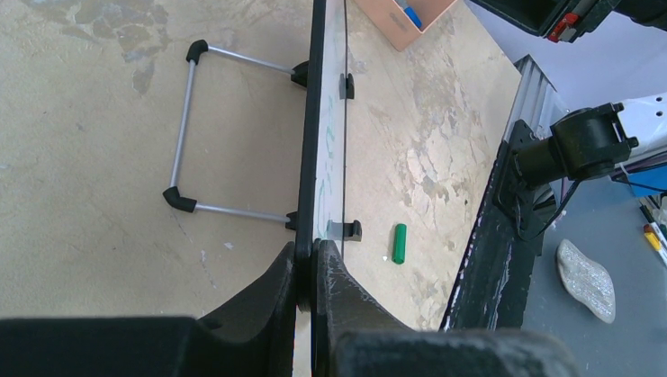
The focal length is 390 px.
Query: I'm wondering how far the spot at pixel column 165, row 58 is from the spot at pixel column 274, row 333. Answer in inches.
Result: about 12.6 in
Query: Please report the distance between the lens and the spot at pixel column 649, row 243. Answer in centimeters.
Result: about 82.1 cm
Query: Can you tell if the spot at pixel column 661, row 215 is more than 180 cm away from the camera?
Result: no
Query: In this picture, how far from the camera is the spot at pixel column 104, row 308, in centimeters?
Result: about 24.8 cm
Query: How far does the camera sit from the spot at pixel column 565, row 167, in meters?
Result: about 0.508 m
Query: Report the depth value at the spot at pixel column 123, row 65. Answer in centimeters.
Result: about 30.4 cm
